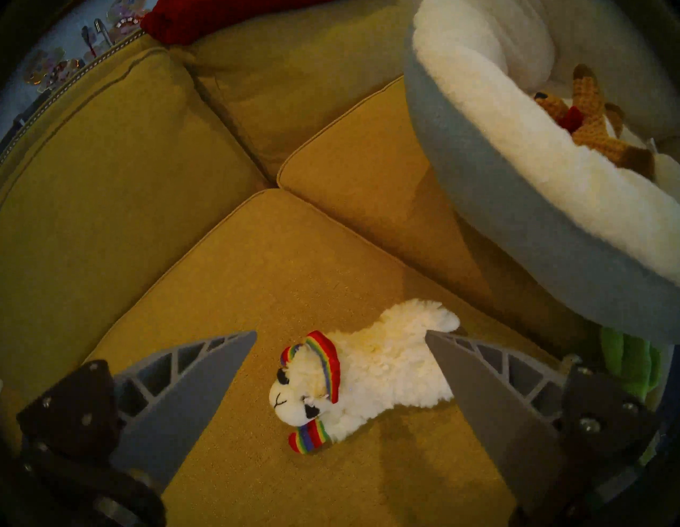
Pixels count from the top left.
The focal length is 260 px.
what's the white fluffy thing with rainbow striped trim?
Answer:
a plush lamb toy
distance from the spot at column 172, row 358 to the white lamb located at column 386, row 372, in millimeters? Return JSON.
Answer:
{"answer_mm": 148}
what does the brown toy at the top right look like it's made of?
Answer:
It looks like it's crocheted or knitted from yarn.
Find the distance between the white lamb located at column 386, row 372 and the camera. Report lengths in millimeters. Return JSON.
Answer:
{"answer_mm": 184}
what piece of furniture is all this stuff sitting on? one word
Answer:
Sofa
